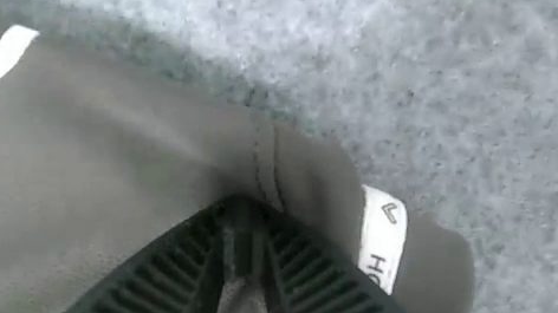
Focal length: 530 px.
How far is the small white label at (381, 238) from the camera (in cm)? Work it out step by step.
True size ≈ 1.1 cm
Opposite edges: (361, 238), (404, 240)
Apparent size = √((404 - 361)² + (240 - 238)²) = 43 px
Distance from the camera = focal length × true size / apparent size = 530 × 1.1 / 43 = 13.6 cm
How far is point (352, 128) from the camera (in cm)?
12.5
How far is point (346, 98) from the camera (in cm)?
12.4
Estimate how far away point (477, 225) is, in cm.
13.5
